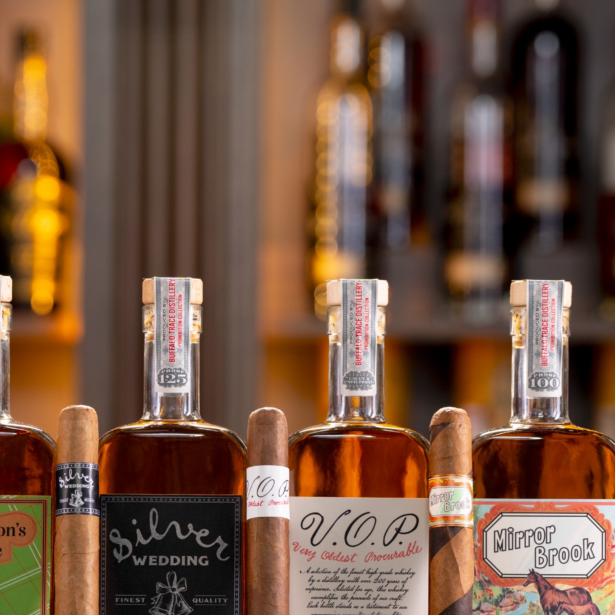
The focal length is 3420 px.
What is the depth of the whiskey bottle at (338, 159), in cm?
347.0
